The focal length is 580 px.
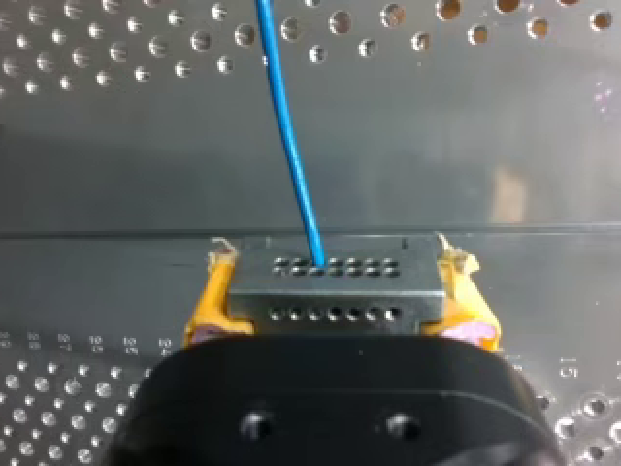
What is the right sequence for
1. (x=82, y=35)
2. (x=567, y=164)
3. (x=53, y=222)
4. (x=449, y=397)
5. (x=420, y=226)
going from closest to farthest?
(x=449, y=397) → (x=567, y=164) → (x=420, y=226) → (x=82, y=35) → (x=53, y=222)

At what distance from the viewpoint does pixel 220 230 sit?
284mm

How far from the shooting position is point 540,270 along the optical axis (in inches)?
9.23

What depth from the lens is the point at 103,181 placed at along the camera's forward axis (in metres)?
0.30

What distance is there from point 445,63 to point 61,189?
0.671ft

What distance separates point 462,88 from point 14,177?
237 mm

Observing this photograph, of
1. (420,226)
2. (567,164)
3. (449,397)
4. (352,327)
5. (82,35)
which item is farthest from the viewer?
(82,35)

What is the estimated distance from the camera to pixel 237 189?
0.909 feet

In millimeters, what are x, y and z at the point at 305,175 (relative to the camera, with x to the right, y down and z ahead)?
(-2, -26, 264)

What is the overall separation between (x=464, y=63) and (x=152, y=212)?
16.4 centimetres

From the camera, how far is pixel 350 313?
4.57 inches

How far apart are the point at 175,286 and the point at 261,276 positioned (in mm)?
188

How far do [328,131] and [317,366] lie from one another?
0.606ft

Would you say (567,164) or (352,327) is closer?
(352,327)

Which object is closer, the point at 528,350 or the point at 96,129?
the point at 528,350

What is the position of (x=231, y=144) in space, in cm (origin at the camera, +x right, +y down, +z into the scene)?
(-3.6, -4.1, 27.4)

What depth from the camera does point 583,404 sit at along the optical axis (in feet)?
0.78

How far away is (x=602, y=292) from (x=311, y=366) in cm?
18.5

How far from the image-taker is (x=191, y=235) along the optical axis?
290 mm

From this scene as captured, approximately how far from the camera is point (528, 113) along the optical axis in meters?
0.23

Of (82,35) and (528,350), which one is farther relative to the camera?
(82,35)

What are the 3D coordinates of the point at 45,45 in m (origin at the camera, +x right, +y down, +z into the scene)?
(-0.130, -0.092, 0.299)

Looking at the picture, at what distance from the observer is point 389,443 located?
0.07m
